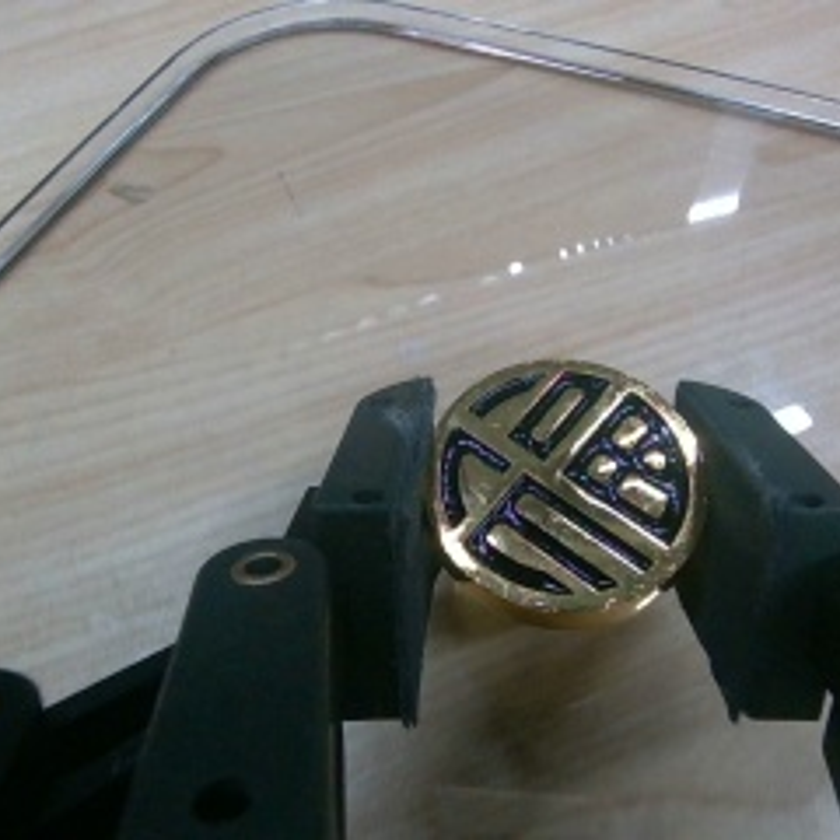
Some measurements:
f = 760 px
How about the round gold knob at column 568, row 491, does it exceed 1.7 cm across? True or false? True
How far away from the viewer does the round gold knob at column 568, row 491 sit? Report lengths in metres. ~0.091 m
